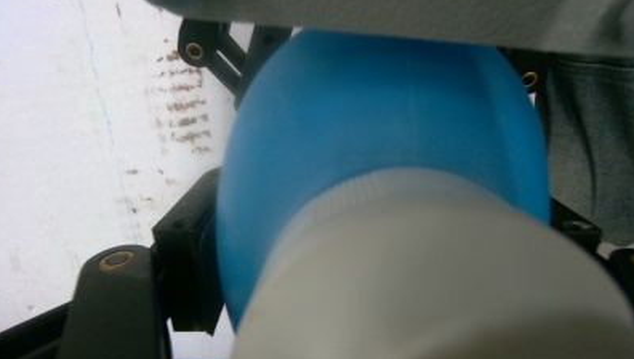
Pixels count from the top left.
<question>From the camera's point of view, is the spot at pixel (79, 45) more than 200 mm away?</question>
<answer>Yes.</answer>
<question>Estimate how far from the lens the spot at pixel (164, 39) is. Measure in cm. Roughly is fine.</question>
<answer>23 cm.</answer>
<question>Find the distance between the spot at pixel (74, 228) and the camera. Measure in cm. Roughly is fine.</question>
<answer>29 cm.</answer>
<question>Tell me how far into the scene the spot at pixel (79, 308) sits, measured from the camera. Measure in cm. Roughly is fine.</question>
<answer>6 cm.</answer>
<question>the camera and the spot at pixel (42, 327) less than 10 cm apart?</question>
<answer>Yes.</answer>
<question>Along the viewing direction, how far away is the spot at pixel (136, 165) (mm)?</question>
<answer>264 mm.</answer>
